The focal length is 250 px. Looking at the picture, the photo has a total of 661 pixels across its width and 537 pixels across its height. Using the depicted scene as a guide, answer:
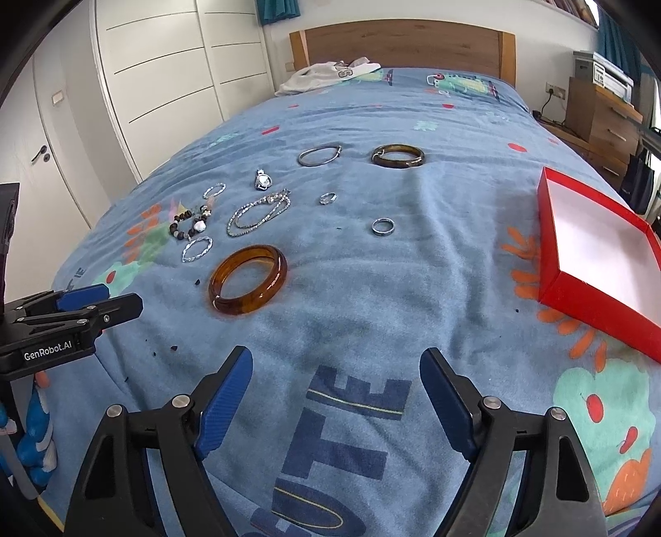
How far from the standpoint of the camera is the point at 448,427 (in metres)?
0.075

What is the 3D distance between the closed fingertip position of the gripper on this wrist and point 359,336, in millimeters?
35

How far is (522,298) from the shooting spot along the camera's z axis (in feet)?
0.520

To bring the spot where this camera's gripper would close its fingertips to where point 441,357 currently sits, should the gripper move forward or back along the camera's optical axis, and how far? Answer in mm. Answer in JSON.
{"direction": "back", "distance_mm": 31}

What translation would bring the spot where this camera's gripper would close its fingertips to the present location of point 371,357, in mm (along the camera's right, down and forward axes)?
(20, 10, 24)

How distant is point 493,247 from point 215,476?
27.7 centimetres

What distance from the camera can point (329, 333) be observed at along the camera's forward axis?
0.167m

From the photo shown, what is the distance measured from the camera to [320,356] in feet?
0.520

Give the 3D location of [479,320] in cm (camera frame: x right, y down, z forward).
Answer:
(9.8, 2.6, 15.4)

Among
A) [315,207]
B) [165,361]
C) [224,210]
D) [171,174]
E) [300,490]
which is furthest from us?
[171,174]

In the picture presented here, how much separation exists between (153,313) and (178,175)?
1.225 ft

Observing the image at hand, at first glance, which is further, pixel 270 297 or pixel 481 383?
pixel 270 297

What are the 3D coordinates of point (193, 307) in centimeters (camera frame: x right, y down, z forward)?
(-12.8, 2.3, 20.3)

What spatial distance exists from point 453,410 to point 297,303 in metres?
0.136

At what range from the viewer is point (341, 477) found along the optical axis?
11.1 cm

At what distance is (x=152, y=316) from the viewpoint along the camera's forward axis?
201mm

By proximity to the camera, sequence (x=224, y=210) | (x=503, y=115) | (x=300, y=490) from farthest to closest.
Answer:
(x=503, y=115)
(x=224, y=210)
(x=300, y=490)

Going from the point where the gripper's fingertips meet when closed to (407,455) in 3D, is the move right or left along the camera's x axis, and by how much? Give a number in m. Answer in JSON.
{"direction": "right", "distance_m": 0.038}

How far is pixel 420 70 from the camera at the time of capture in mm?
978

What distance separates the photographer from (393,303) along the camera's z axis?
17.3cm

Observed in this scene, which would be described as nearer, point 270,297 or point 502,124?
point 270,297

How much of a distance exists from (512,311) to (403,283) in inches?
3.41

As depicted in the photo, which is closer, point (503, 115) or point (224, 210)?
point (224, 210)

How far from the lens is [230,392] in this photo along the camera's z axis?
0.279 feet

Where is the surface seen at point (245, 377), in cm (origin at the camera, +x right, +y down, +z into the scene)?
(-4.1, 4.3, 10.4)

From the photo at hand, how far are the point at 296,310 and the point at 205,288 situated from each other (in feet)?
0.334
